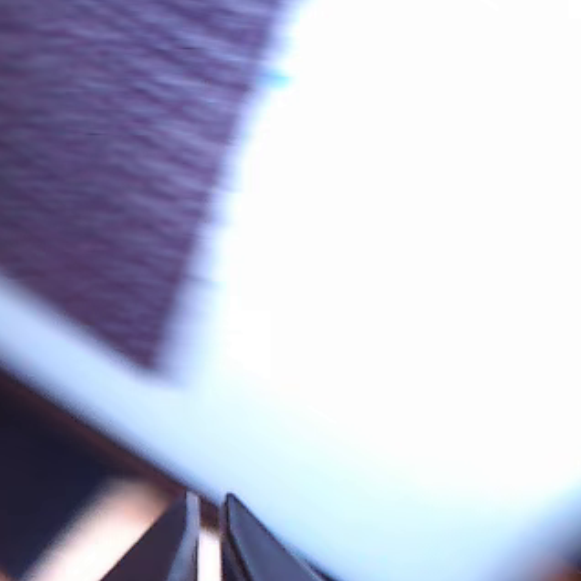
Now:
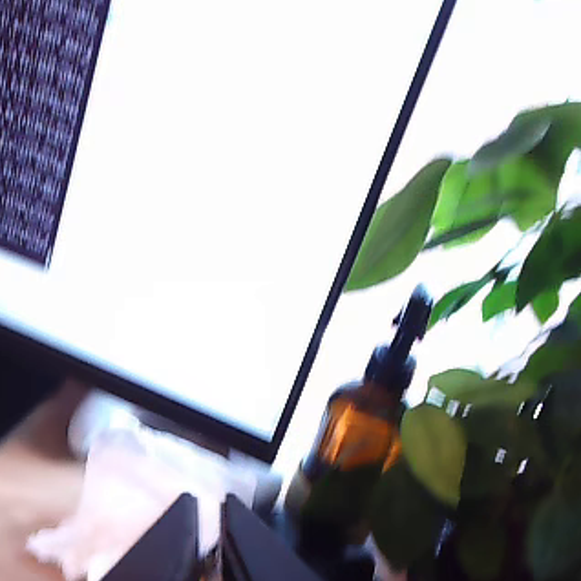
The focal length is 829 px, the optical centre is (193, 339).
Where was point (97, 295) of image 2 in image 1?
[232, 434]
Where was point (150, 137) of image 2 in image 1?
[327, 266]
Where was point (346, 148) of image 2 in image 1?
out of view
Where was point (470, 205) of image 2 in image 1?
out of view
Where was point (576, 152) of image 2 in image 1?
out of view
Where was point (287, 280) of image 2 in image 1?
[513, 492]
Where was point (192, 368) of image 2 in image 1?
[353, 547]
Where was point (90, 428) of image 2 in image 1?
hidden
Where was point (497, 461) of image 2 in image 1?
out of view
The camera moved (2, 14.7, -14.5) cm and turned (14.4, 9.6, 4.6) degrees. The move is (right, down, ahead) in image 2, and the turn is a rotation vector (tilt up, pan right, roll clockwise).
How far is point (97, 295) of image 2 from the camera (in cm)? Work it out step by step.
Same point in image 1: (232, 434)
Lens distortion: small
With the camera's turn undone = (232, 434) rotated by (-14.4, -9.6, -4.6) degrees = (107, 660)
Parallax in y = 660 - 295 = 365 px
Pixels from centre = 660 - 339 = 321 px
Depth = (focal length · move down - pixels from centre · move ahead) / parallax = (829 · 14.7 - 321 · (-14.5)) / 365 = (12186.3 - (-4654.5)) / 365 = 16840.8 / 365 = 46.1 cm
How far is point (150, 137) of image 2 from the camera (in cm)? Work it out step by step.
Same point in image 1: (327, 266)
Lens distortion: small
With the camera's turn undone = (327, 266) rotated by (-14.4, -9.6, -4.6) degrees = (189, 471)
Parallax in y = 471 - 137 = 334 px
Pixels from centre = 471 - 339 = 132 px
Depth = (focal length · move down - pixels from centre · move ahead) / parallax = (829 · 14.7 - 132 · (-14.5)) / 334 = (12186.3 - (-1914)) / 334 = 14100.3 / 334 = 42.2 cm
